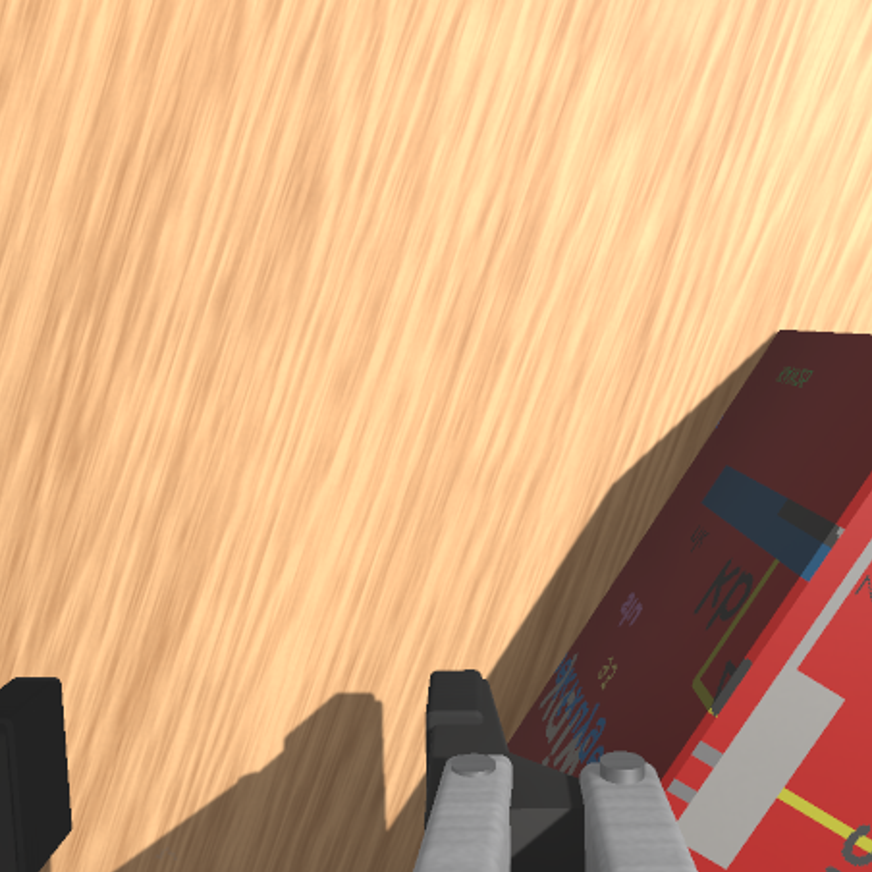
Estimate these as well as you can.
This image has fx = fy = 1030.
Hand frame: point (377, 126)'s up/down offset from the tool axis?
Moving 0.088 m up aligns it.
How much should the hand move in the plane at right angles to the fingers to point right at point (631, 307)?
0.056 m right and 0.060 m up.
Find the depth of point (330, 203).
Around 0.163 m.
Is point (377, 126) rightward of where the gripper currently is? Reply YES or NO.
YES
